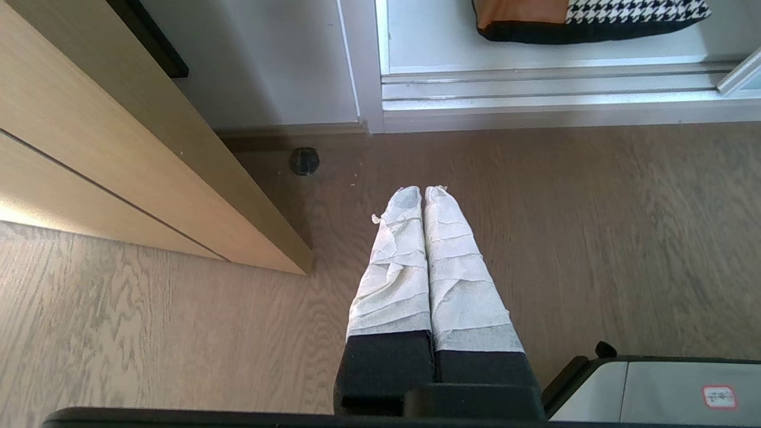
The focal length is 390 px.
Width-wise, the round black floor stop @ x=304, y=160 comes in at 6.4 cm.
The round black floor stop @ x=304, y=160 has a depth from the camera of 82.1 cm.
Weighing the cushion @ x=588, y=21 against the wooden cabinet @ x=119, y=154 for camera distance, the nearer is the wooden cabinet.
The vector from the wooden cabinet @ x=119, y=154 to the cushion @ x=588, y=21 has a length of 80.2 cm.
